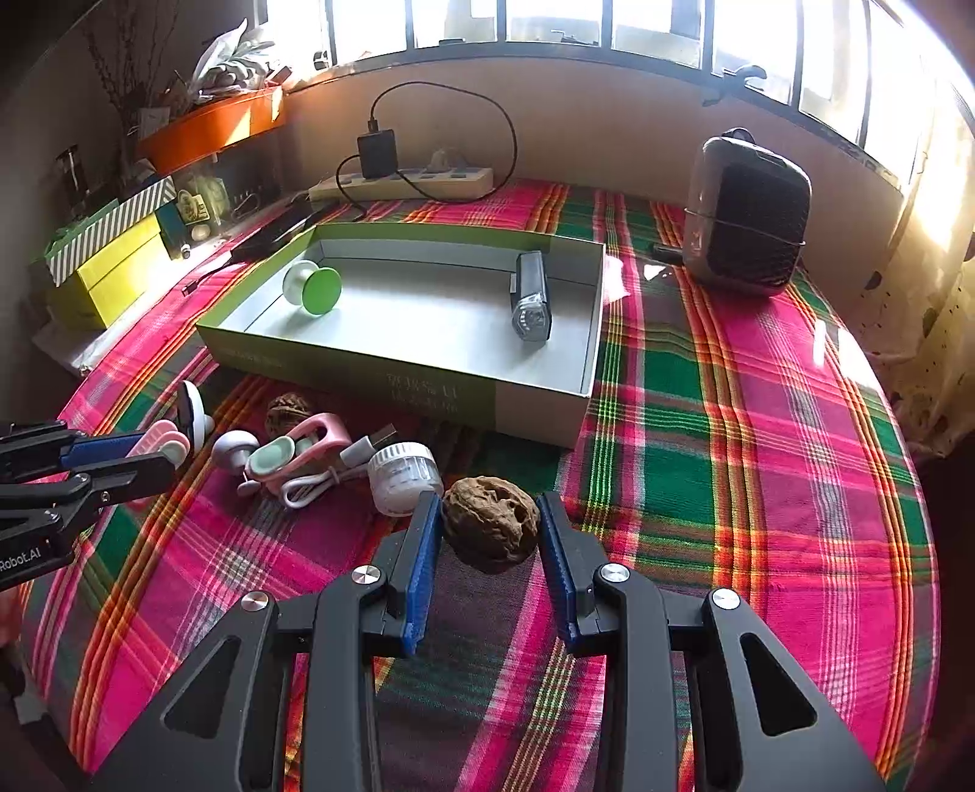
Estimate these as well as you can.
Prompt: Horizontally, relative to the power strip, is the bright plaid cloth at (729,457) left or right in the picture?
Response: right

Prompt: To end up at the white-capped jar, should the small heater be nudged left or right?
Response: left

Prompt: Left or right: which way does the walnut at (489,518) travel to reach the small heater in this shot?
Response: right

